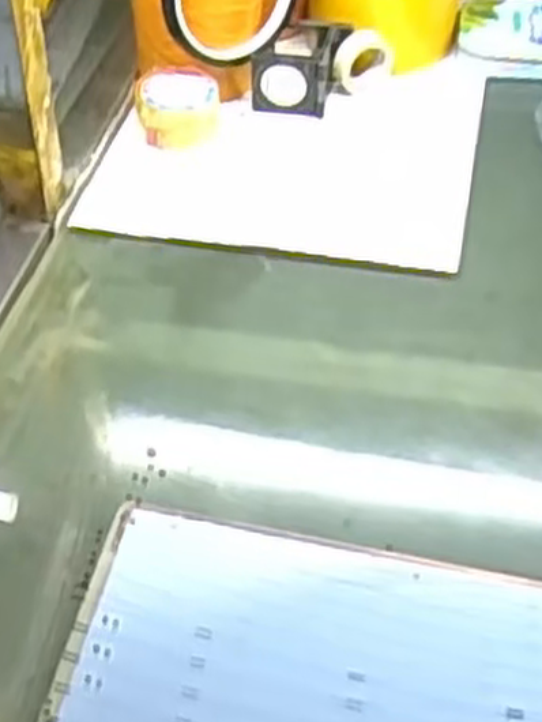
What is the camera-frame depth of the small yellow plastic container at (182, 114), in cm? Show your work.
Edges: (135, 104), (221, 104)
True size across the line of sight ≈ 5.1 cm
Size in the image = 221 - 135 = 86 px
Focal length ≈ 1050 px
Depth = focal length * true size / size in the image = 1050 * 5.1 / 86 = 62.3 cm
